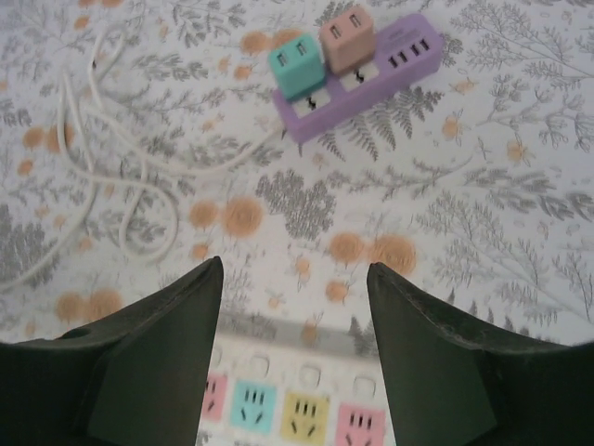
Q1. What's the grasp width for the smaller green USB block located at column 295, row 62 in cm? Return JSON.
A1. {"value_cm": 4.1}

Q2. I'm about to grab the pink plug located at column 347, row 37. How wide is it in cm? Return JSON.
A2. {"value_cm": 4.5}

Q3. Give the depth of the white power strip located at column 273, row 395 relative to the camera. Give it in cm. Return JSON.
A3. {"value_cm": 28.5}

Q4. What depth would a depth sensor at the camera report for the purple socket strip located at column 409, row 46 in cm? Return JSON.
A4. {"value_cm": 32.7}

